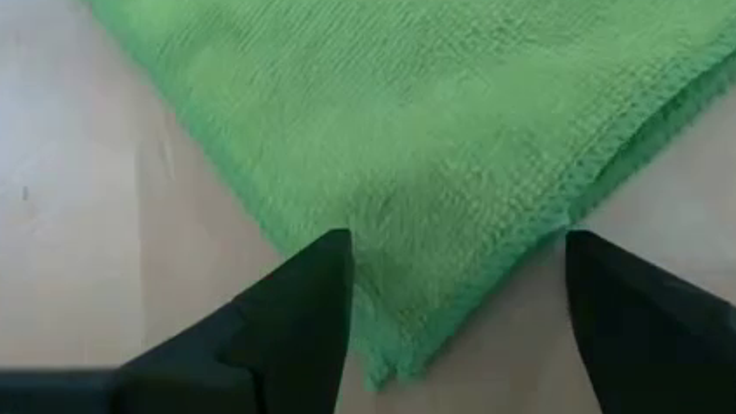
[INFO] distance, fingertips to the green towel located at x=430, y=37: 5.1 cm
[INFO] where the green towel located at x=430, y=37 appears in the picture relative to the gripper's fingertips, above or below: above
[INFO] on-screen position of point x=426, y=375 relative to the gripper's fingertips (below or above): below
